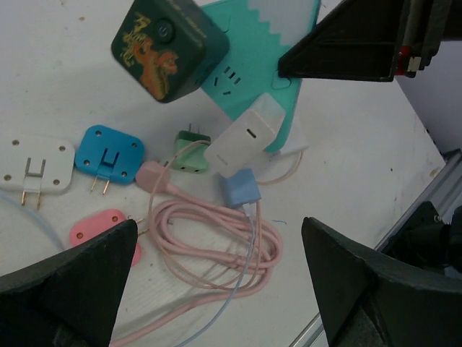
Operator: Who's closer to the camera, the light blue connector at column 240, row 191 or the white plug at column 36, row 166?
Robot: the white plug
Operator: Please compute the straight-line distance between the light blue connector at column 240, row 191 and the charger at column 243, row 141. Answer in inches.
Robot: 6.2 inches
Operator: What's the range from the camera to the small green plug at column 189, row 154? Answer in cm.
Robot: 33.5 centimetres
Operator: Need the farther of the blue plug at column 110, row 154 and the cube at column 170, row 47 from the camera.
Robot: the blue plug
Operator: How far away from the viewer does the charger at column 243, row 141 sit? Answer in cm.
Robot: 19.7 centimetres
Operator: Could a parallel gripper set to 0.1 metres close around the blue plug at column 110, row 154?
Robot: yes
